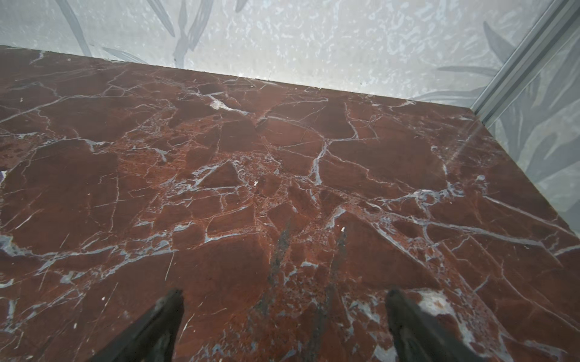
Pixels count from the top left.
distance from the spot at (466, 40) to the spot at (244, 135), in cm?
I'd say 39.2 centimeters.
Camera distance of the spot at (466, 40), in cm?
It's roughly 33.5 centimeters from the lens.
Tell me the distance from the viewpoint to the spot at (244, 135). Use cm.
Approximately 28.1 centimeters.
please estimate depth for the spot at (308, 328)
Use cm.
The spot at (308, 328) sits about 14.8 centimeters away.
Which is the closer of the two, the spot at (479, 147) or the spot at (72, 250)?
Pretty sure it's the spot at (72, 250).
